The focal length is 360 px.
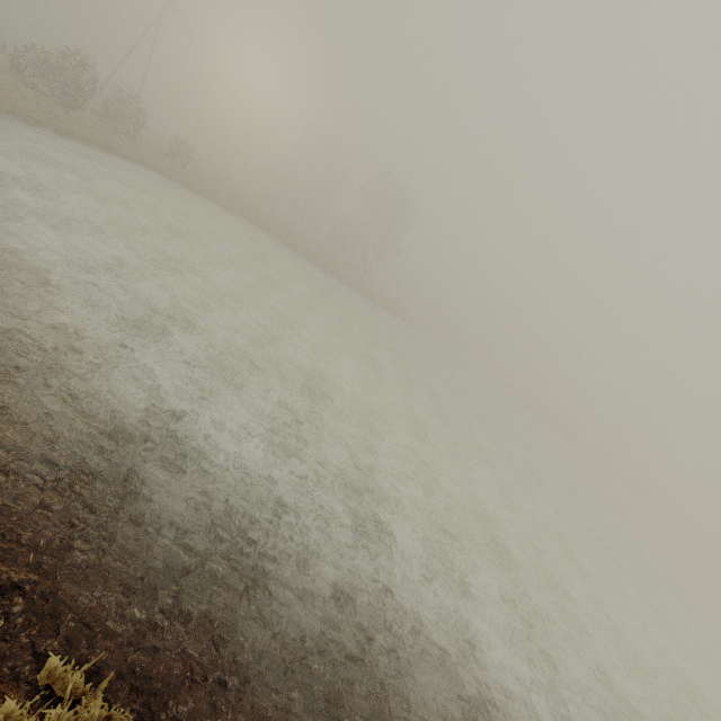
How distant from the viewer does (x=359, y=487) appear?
9023 millimetres

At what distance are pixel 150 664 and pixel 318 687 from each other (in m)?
2.06

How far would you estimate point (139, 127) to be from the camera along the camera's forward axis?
2888cm

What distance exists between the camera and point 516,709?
616 centimetres

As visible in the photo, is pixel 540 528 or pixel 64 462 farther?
pixel 540 528

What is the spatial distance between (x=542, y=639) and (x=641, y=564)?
1762 centimetres

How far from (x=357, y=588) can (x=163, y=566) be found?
10.6 ft

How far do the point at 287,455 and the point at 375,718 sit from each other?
186 inches

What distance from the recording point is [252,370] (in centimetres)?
1075

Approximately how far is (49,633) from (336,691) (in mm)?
3318

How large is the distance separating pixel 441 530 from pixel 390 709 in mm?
5242

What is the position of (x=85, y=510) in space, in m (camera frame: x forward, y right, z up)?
(4.55, -3.48, -1.90)

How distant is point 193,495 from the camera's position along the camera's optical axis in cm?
576

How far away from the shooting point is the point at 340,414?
12.1 meters

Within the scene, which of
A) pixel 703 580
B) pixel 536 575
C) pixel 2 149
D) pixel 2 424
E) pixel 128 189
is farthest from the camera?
pixel 703 580

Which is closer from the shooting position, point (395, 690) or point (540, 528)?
point (395, 690)

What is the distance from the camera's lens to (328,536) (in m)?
6.85

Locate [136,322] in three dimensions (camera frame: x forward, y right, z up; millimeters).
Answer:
(8953, -5554, 937)

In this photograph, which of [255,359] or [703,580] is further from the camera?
[703,580]

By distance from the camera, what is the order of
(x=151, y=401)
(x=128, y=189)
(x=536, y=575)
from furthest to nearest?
(x=128, y=189), (x=536, y=575), (x=151, y=401)

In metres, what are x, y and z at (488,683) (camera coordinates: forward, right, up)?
(6.25, 2.22, -5.60)

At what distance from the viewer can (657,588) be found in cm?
1858
